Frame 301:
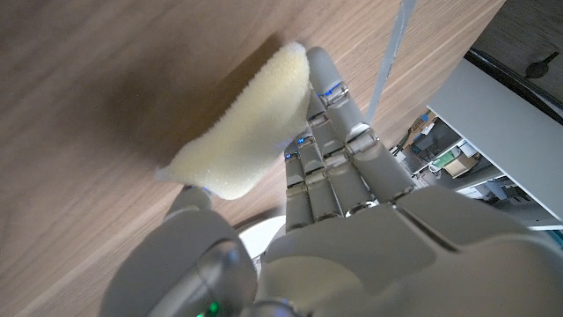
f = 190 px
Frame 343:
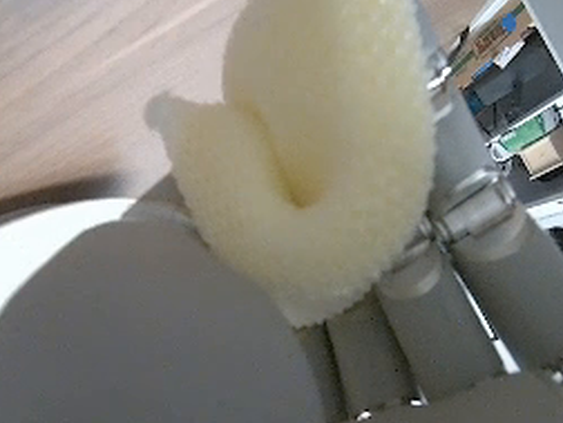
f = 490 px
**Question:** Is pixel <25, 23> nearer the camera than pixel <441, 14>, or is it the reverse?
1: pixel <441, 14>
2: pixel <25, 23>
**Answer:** 2

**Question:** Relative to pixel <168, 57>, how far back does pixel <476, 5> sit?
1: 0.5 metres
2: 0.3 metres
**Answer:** 2

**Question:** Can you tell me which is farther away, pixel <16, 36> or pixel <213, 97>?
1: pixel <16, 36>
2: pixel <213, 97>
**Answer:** 2

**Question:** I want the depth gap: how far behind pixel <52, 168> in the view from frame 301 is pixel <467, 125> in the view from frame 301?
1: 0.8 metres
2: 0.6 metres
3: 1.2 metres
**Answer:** 3

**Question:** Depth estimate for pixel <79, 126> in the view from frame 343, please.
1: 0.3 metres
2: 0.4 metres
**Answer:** 1

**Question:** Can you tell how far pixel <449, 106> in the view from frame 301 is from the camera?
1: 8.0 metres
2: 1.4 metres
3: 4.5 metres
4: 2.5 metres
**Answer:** 2

